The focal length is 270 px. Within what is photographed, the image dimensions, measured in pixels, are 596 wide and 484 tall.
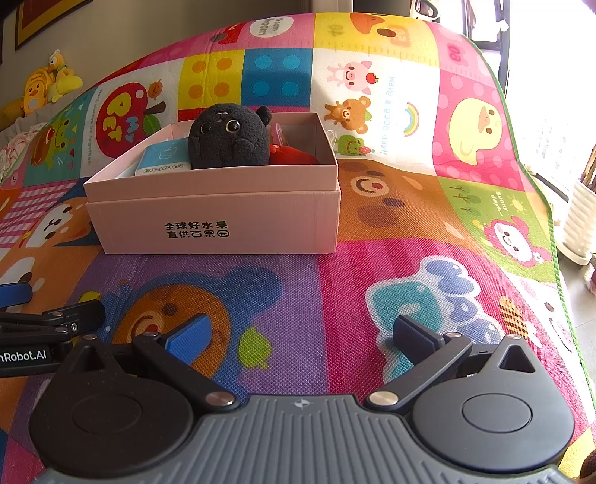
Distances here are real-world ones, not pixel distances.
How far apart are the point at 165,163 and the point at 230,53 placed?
0.841ft

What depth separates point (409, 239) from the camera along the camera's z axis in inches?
8.48

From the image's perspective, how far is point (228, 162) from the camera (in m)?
0.195

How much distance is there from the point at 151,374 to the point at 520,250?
42.0 centimetres

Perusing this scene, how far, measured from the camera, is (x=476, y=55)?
32.1cm

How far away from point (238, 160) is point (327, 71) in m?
0.256

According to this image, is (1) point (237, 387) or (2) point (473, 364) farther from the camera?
(1) point (237, 387)

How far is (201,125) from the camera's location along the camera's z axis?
190mm

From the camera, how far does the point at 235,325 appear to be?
6.13 inches

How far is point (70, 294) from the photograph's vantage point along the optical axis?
16.5 centimetres

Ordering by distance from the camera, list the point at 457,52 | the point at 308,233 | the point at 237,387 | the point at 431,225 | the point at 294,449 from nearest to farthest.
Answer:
the point at 294,449, the point at 237,387, the point at 308,233, the point at 431,225, the point at 457,52

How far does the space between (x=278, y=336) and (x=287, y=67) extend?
36.5 centimetres

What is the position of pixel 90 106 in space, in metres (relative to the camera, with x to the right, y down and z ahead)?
(-0.381, -0.261, 0.342)

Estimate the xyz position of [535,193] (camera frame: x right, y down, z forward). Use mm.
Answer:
(437, -107, 371)

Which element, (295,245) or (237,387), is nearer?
(237,387)

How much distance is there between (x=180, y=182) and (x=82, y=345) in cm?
11.9

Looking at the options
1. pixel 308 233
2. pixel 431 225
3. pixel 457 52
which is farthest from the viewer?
pixel 457 52

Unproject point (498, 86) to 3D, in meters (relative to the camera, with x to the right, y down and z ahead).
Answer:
(0.352, -0.292, 0.334)

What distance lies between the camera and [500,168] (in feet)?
1.277

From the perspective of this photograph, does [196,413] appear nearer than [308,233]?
Yes

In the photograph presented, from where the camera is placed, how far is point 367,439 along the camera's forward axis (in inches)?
1.71

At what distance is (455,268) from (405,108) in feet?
0.959

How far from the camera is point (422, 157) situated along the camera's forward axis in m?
0.391
